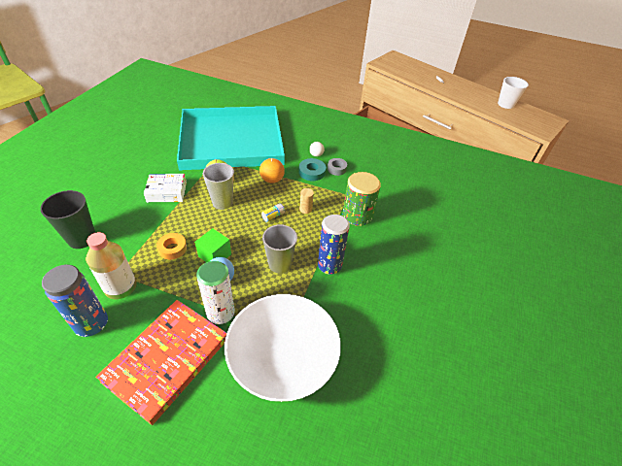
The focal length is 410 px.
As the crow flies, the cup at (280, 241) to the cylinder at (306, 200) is 14.2 cm.
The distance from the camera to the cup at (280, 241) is 86.1 cm.
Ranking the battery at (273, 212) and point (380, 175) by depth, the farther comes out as point (380, 175).
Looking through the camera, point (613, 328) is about 81.5 cm away.
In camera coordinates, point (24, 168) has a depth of 104.2 cm.
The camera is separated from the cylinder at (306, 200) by 95.2 cm.
